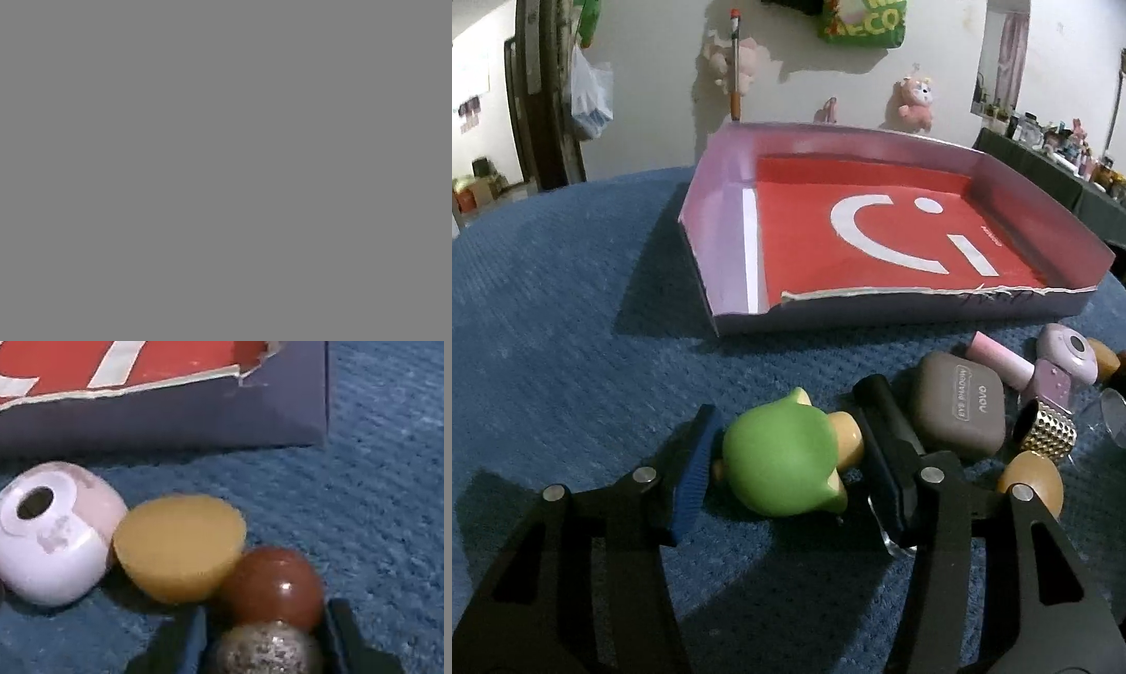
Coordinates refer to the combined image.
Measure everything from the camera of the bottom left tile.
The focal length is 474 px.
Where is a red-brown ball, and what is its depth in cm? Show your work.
Location: (275, 589)
Endpoints: (222, 582), (325, 592)
Apparent size = sqrt((325 - 222)**2 + (592 - 582)**2) = 103 px
Physical size ~ 2.6 cm
Distance = focal length * physical size / apparent size = 474 * 2.6 / 103 = 12.0 cm
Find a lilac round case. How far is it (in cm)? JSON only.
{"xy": [50, 535], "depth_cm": 12.7}
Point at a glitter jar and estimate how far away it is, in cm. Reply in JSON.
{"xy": [263, 672], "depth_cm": 9.6}
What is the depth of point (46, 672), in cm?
12.1
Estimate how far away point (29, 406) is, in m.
0.148
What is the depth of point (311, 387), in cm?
15.7
